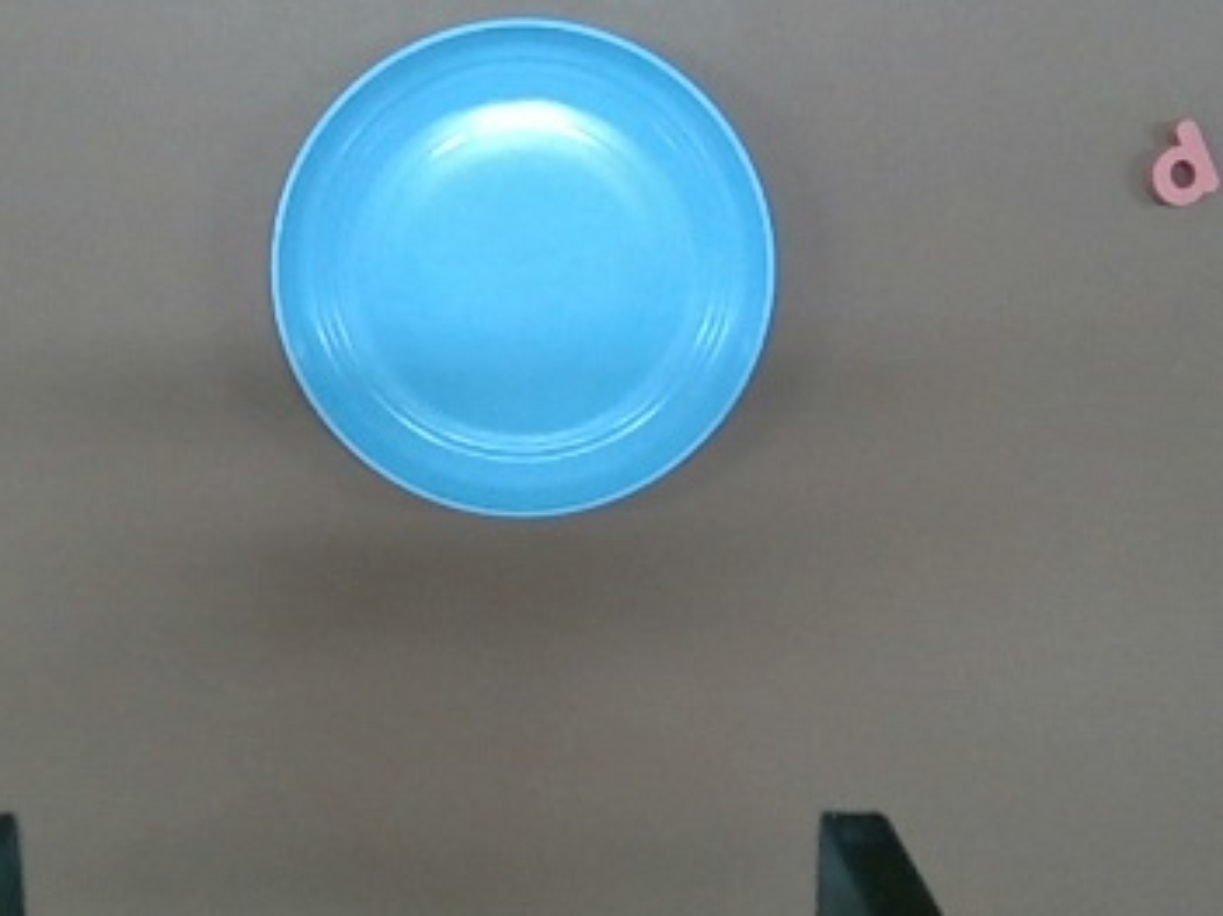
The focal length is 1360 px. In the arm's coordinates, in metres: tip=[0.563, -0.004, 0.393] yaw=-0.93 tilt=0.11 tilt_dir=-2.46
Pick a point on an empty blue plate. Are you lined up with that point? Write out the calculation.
Empty blue plate: at (524, 273)
Going straight down, the gripper lands at: (479, 289)
Offset right in the image ~ 0.018 m
Offset up in the image ~ 0.006 m
Image right, in the arm's axes = (cos(yaw), sin(yaw)) = (cos(-0.93), sin(-0.93)) = (0.598, -0.802)
Image up, in the arm's axes = (-sin(yaw), cos(yaw)) = (0.802, 0.598)
Move = offset right * image right + offset up * image up = 0.018 * (0.598, -0.802) + 0.006 * (0.802, 0.598) = (0.016, -0.011) m
Target = tip + move = (0.563, -0.004) + (0.016, -0.011) = (0.579, -0.015) m
Length of the move = sqrt(0.016**2 + (-0.011)**2) = 0.019 m
Lined up (within 0.02 m)? 0.019 < 0.02, so yes
